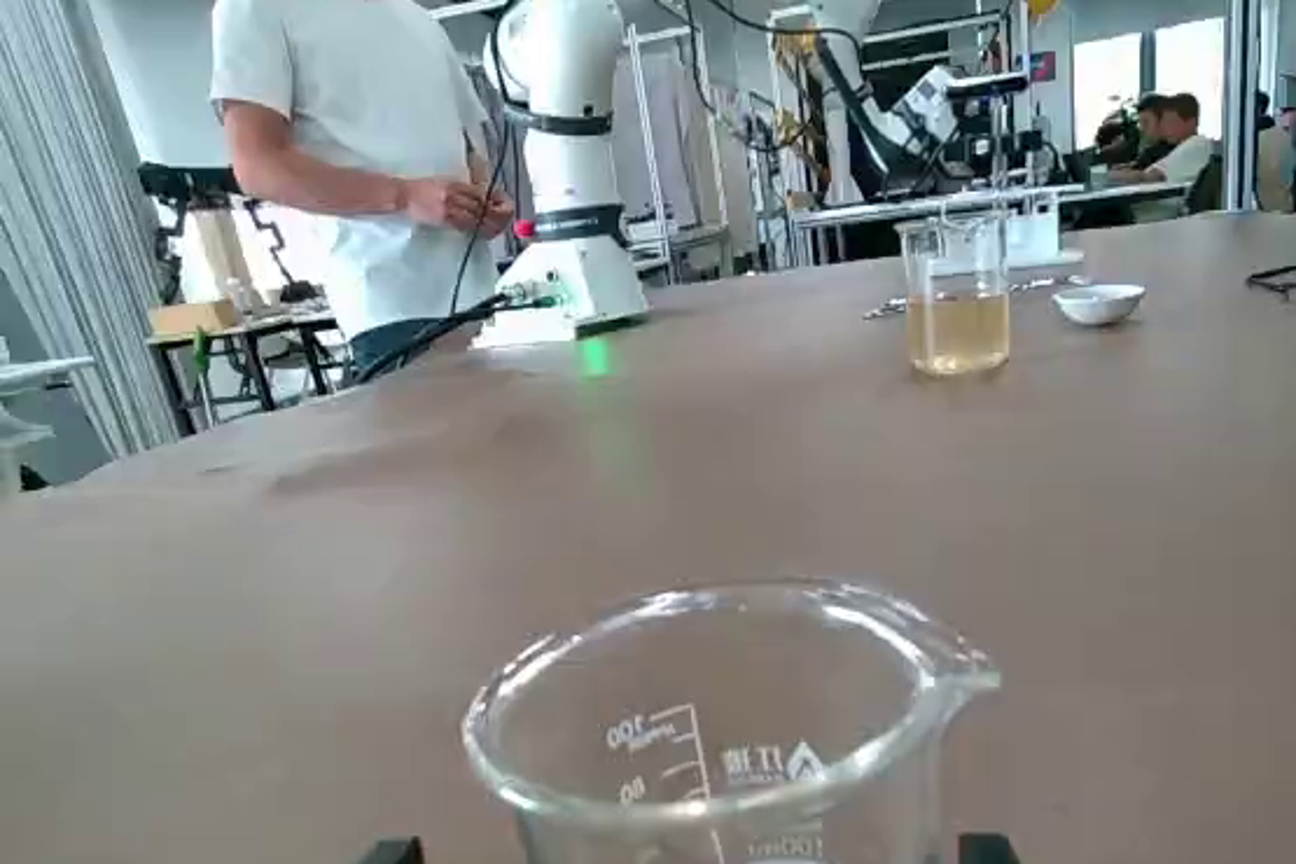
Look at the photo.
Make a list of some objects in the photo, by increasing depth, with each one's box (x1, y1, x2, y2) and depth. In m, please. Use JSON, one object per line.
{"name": "clear glass beaker", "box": [899, 208, 1011, 376], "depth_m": 0.605}
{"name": "small white bowl", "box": [1053, 285, 1147, 327], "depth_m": 0.692}
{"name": "cardboard box", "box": [149, 299, 241, 339], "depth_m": 2.990}

